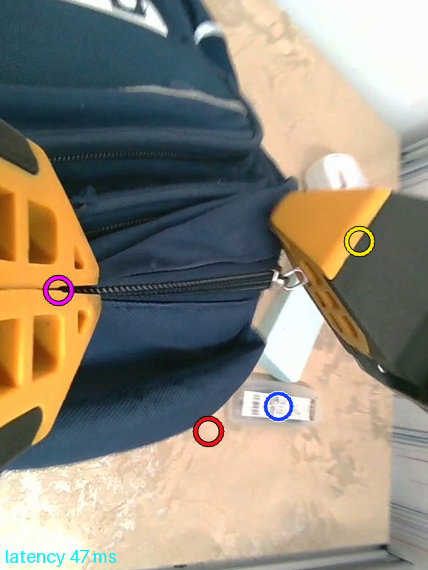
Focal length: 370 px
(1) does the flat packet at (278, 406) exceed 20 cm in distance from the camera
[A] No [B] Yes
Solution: B
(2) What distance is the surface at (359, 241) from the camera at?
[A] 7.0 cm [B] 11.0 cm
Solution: B
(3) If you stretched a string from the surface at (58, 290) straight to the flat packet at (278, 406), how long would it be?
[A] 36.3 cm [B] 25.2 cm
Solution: A
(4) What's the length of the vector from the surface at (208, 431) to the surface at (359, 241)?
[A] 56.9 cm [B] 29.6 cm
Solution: B
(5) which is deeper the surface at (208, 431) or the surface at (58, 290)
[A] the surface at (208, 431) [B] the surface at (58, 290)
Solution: A
